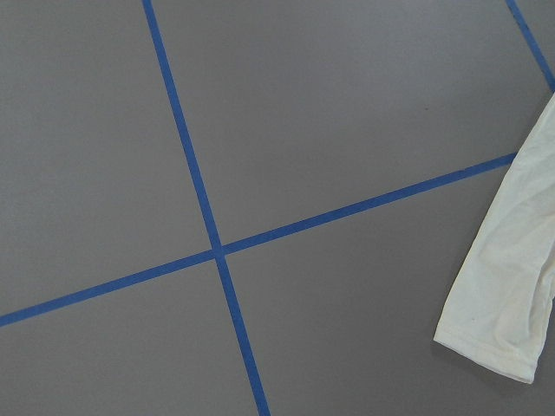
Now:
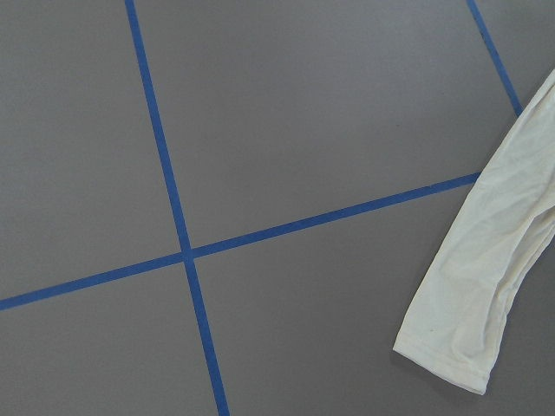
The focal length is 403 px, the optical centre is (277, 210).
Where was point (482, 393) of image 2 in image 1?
[530, 381]
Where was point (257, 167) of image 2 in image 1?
[283, 160]
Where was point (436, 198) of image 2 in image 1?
[471, 181]
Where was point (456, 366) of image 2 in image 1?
[501, 354]
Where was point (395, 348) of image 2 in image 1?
[435, 339]
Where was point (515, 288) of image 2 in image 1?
out of view
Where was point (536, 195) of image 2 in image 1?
out of view
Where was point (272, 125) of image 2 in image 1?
[297, 116]
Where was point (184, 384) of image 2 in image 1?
[222, 382]
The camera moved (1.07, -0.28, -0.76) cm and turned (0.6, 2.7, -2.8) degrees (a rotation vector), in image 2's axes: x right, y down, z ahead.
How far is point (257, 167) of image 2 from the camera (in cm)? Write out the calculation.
In image 1: (283, 160)
Lens distortion: small
Without the rotation = (283, 160) rotated by (-0.6, -2.7, 2.8) degrees = (266, 164)
Shift in x = 266 - 257 = 9 px, too small to triangulate
Estimated depth: about 43.2 cm
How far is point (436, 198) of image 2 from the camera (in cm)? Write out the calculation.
In image 1: (471, 181)
Lens distortion: small
Without the rotation = (471, 181) rotated by (-0.6, -2.7, 2.8) degrees = (449, 195)
Shift in x = 449 - 436 = 13 px
Pixels from centre = 449 - 277 = 172 px
Depth = (focal length * move right - pixels from centre * move ahead) / shift = (403 * 1.07 - 172 * (-0.76)) / 13 = (431.21 - (-130.72)) / 13 = 561.93 / 13 = 43.2 cm
